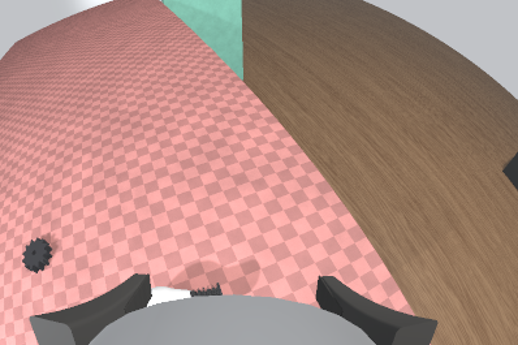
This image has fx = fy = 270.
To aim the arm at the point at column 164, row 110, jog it twelve centimetres left and thirteen centimetres up.
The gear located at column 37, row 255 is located twenty-eight centimetres from the end effector's fingertips.
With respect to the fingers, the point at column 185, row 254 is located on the left.
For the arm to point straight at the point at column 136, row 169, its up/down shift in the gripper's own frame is four centimetres up.
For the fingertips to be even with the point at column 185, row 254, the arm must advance fifteen centimetres.
